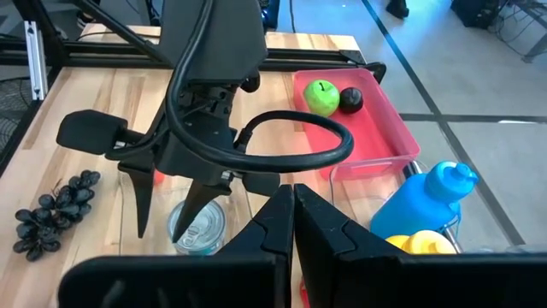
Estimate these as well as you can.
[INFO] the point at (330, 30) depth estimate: 2.60 m
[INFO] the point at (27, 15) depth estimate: 0.53 m
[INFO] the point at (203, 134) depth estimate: 0.20 m
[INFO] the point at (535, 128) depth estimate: 2.03 m
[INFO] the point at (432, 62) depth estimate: 2.44 m
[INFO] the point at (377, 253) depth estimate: 0.06 m
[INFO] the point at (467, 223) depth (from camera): 1.47 m
